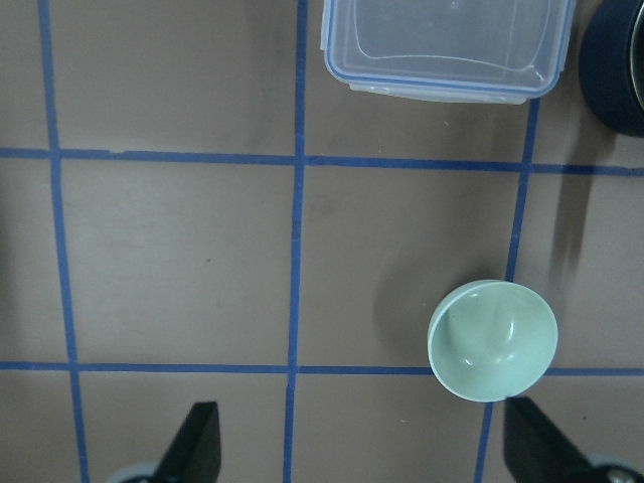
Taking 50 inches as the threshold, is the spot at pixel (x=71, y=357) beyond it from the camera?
No.
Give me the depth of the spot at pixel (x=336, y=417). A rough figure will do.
56 centimeters.
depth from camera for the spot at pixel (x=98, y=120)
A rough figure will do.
46 centimeters.
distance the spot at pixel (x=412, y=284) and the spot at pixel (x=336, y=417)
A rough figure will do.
19 centimeters.
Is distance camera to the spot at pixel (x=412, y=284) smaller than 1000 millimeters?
Yes.
